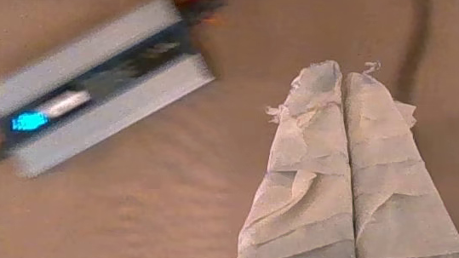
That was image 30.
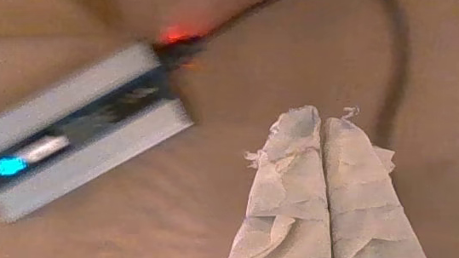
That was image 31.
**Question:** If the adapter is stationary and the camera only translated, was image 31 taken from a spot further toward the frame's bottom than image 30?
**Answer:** No.

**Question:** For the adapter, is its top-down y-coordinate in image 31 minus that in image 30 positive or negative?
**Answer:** Positive.

